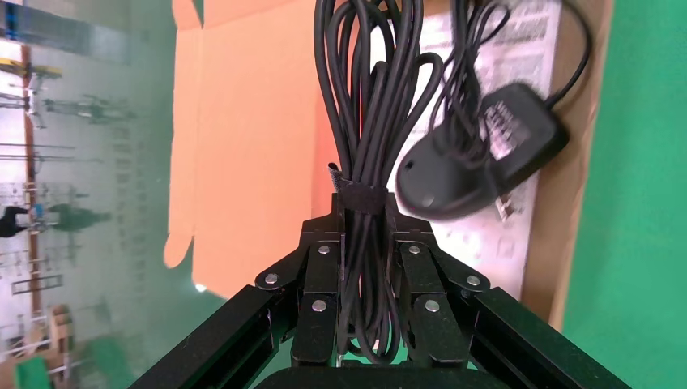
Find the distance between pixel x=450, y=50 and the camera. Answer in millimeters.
The depth is 238 mm.

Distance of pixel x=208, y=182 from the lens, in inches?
About 14.6 in from the camera.

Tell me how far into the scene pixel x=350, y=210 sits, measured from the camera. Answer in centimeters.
Pixel x=350, y=210 sits about 15.1 cm away.

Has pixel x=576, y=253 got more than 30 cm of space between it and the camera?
no

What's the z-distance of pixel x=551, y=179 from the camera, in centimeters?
I'd estimate 20.4 cm.

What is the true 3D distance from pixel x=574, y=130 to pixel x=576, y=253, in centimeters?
Roughly 6.9 cm in a straight line.

